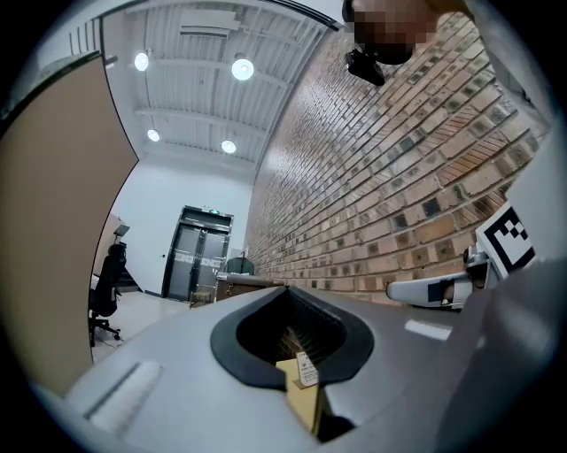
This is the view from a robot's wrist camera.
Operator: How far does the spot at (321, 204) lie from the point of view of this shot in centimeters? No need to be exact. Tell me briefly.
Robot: In this image, the depth of the spot at (321, 204) is roughly 78 centimeters.
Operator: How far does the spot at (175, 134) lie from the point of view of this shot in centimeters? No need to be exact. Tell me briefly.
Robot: In this image, the depth of the spot at (175, 134) is roughly 387 centimeters.
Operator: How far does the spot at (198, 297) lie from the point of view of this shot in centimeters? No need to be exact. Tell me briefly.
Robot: In this image, the depth of the spot at (198, 297) is roughly 212 centimeters.
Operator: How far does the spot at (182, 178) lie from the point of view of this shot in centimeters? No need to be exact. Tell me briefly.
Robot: In this image, the depth of the spot at (182, 178) is roughly 428 centimeters.
